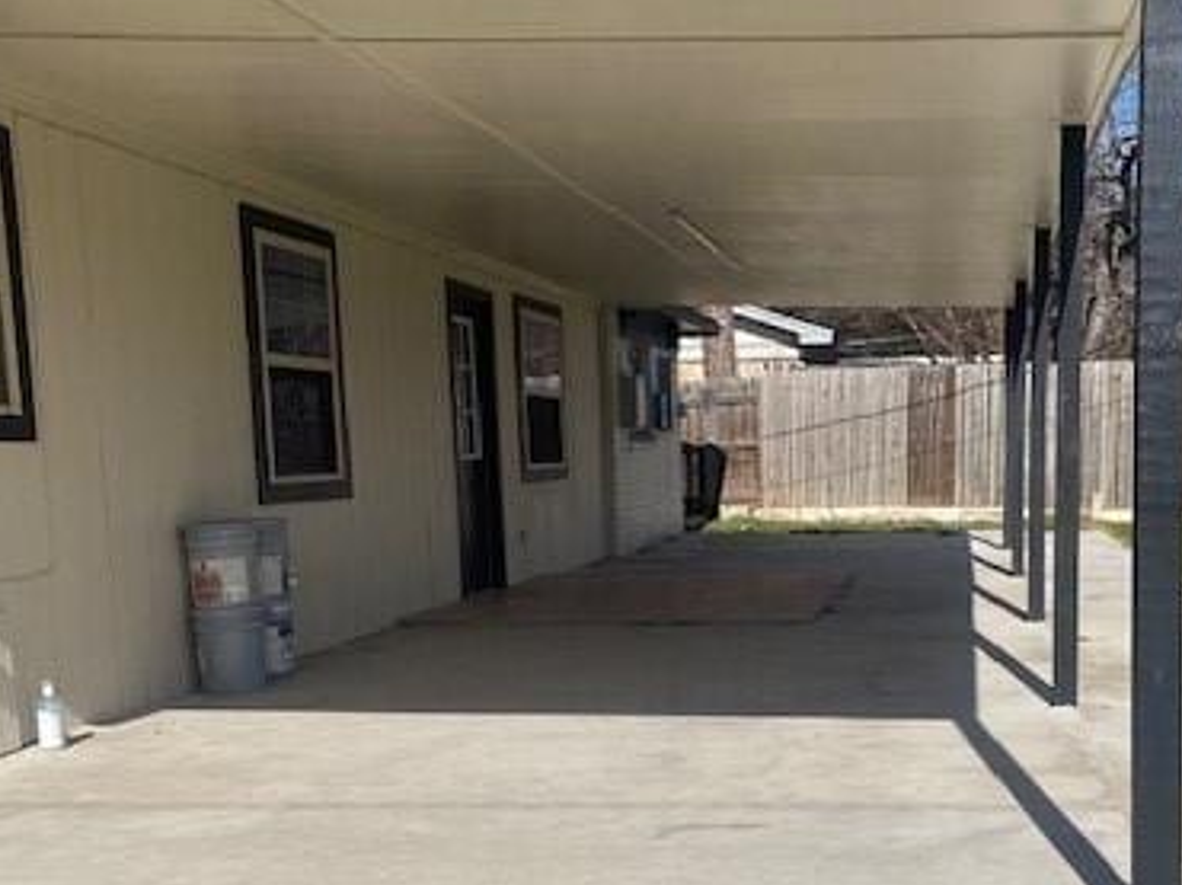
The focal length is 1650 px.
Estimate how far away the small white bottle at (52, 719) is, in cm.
693.4
